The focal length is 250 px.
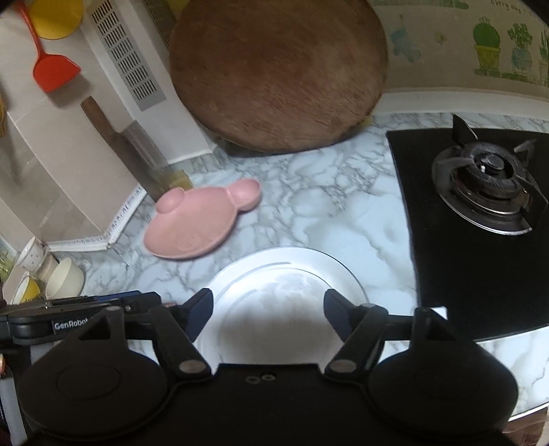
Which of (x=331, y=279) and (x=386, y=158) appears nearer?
(x=331, y=279)

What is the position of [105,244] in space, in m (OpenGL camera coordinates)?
(-0.322, -0.021, -0.429)

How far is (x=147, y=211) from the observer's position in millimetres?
515

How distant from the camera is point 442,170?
264mm

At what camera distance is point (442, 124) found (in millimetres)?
409

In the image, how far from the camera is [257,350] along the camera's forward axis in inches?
9.91

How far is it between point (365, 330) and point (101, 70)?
0.621 m

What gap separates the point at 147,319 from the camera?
0.277ft

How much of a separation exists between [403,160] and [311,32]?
257 millimetres

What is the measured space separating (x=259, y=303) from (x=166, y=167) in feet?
1.373

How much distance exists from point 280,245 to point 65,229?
49.3cm

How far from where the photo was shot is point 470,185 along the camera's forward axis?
26.9 centimetres

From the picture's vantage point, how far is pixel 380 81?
344 millimetres

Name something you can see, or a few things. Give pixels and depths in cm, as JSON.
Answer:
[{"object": "worktop", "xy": [309, 213], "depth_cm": 37.6}]

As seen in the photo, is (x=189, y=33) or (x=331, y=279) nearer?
(x=331, y=279)

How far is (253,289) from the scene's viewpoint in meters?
0.296

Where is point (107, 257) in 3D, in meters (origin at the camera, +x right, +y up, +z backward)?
(-0.341, -0.052, -0.462)

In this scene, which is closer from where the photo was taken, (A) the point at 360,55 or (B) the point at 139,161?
(A) the point at 360,55
